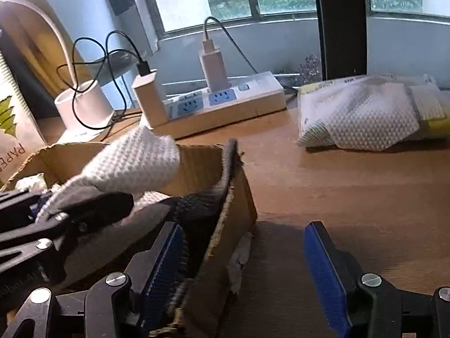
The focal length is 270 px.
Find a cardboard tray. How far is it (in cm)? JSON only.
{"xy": [196, 320], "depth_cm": 11.4}
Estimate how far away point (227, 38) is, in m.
1.732
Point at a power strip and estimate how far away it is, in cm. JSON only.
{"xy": [194, 112], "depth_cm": 32.5}
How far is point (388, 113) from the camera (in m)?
0.231
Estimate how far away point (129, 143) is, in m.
0.158
